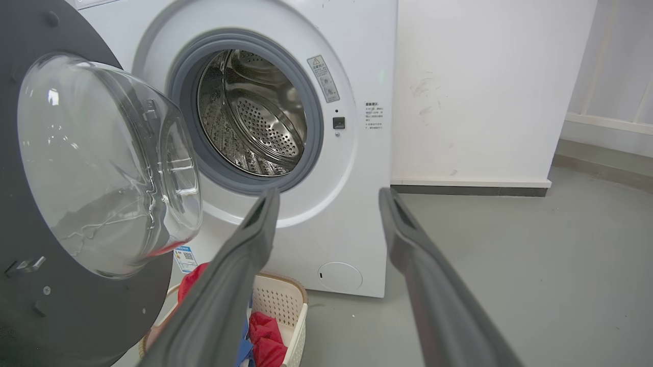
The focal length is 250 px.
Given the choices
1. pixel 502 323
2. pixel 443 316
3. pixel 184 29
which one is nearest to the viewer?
pixel 443 316

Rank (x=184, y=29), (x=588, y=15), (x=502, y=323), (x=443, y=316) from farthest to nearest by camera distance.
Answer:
(x=588, y=15)
(x=502, y=323)
(x=184, y=29)
(x=443, y=316)

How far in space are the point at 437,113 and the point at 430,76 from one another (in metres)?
0.142

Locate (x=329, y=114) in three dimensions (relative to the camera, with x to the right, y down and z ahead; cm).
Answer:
(1.0, -12.2, 47.4)

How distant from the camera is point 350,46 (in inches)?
15.71

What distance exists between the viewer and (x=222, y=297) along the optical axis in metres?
0.065

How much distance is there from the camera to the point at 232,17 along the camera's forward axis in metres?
0.432

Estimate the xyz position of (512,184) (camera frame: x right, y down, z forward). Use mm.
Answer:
(775, 22, 1019)

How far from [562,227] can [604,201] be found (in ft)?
1.026

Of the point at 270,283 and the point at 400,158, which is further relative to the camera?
the point at 400,158

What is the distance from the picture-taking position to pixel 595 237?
0.790 metres

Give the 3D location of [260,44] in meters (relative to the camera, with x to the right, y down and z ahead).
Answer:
(-0.111, -0.237, 0.442)

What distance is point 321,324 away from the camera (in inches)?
24.79

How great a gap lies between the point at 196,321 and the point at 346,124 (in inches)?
17.44

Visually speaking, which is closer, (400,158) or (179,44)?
(179,44)

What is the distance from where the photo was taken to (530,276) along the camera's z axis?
69.1 cm

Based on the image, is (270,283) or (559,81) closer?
(270,283)

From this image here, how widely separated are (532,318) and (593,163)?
1.000 m

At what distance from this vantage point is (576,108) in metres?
1.183

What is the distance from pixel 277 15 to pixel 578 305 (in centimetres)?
94.3

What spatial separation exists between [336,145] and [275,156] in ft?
1.562

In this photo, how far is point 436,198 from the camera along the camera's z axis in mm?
1096

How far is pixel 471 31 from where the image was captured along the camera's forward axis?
825 millimetres
